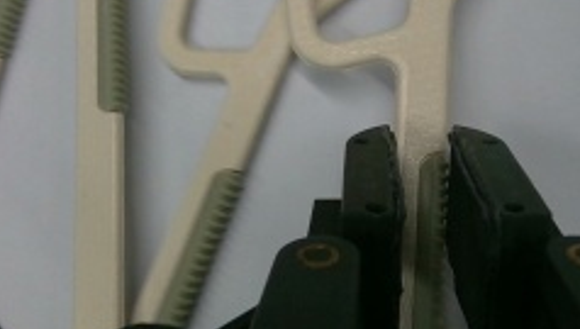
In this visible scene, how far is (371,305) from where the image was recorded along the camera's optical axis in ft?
0.241

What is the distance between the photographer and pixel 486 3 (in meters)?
0.097

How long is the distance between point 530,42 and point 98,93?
94 millimetres

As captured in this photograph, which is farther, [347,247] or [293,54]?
[293,54]

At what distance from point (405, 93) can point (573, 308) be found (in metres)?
0.051

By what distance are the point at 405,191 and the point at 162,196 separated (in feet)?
0.168

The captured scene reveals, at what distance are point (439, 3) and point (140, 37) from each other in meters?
0.072

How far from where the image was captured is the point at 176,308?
0.338ft

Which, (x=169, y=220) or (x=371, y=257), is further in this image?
(x=169, y=220)

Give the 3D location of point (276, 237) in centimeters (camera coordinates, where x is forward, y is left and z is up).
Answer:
(10.1, 0.2, -1.4)

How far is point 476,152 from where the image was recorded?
83 millimetres

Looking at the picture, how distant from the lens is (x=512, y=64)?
0.306 feet

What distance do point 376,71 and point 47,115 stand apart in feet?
0.264

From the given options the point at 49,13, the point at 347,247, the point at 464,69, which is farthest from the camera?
the point at 49,13

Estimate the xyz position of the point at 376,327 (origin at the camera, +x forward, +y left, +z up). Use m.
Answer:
(0.074, -0.012, -0.023)

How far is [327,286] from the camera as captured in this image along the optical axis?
6.3cm

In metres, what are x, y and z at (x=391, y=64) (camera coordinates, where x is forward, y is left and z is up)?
(0.098, -0.019, 0.019)

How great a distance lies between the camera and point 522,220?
0.218 ft

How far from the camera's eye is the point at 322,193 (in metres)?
0.100

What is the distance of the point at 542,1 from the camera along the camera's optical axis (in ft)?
0.306

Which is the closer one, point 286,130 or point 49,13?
point 286,130

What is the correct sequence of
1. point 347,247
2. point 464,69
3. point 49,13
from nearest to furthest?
point 347,247
point 464,69
point 49,13

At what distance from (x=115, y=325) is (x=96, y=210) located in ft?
0.079
